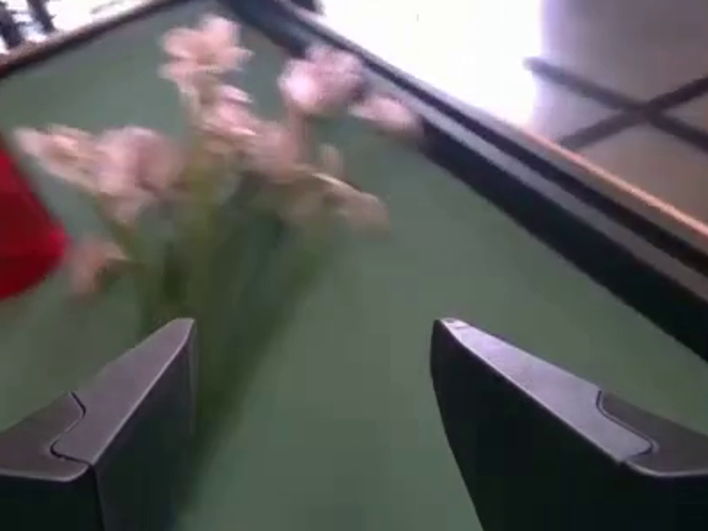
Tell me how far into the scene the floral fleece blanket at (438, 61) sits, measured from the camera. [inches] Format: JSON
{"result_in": null}

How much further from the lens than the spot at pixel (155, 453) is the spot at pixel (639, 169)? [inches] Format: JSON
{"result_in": 57.4}

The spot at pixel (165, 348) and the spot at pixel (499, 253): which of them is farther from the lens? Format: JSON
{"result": "spot at pixel (499, 253)"}

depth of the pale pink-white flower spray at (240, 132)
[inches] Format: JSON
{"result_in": 8.8}

